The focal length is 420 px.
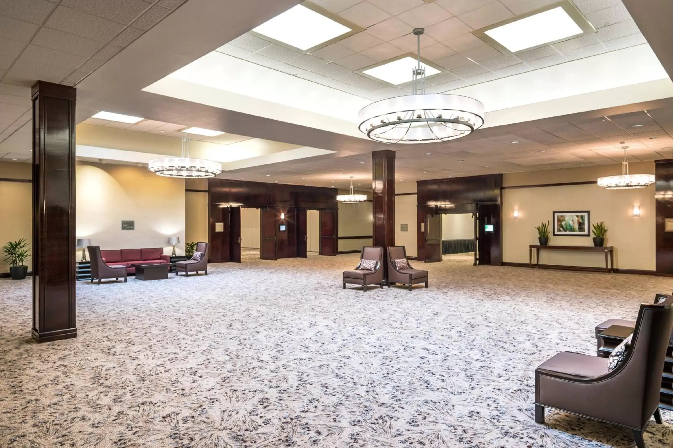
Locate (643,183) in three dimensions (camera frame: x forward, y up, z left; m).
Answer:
(11.09, 1.07, -8.10)

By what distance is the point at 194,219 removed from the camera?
54.0 feet

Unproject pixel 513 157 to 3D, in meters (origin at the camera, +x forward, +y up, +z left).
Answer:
(12.21, 1.93, -5.15)

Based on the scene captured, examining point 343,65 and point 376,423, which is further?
point 343,65

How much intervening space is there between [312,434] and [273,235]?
15.7 m

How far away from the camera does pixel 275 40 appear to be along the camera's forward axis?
5.91m

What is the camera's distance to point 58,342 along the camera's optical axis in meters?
5.59

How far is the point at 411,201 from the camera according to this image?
19406 millimetres

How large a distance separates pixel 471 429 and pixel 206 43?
4.44 metres

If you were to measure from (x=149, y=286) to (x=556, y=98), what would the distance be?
391 inches

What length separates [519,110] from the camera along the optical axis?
7613 millimetres

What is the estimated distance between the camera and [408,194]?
63.9 ft

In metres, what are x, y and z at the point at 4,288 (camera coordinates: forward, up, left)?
(10.22, -1.58, 8.08)

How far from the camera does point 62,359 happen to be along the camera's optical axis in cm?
487

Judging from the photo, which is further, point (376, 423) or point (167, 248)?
point (167, 248)

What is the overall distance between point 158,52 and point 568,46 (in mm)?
5608

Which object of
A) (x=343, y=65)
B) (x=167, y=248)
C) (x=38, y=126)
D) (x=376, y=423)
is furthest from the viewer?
(x=167, y=248)

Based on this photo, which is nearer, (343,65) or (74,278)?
(74,278)

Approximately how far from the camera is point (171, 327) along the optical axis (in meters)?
6.39

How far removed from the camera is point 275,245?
1848 cm

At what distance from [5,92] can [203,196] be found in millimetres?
10714

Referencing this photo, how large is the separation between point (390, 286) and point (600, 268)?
8122 mm

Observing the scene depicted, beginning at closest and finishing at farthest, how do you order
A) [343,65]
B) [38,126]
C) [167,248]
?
[38,126] → [343,65] → [167,248]
